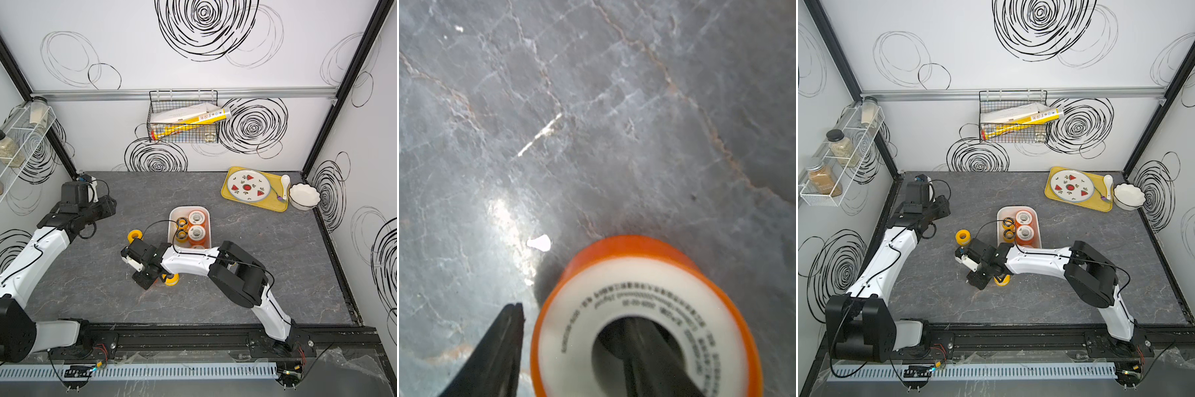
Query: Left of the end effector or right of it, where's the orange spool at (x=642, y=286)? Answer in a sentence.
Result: For the orange spool at (x=642, y=286), it's right.
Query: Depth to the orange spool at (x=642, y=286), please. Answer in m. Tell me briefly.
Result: 0.081 meters from the camera.
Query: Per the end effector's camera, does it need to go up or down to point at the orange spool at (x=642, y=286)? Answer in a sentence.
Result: The gripper should go up.
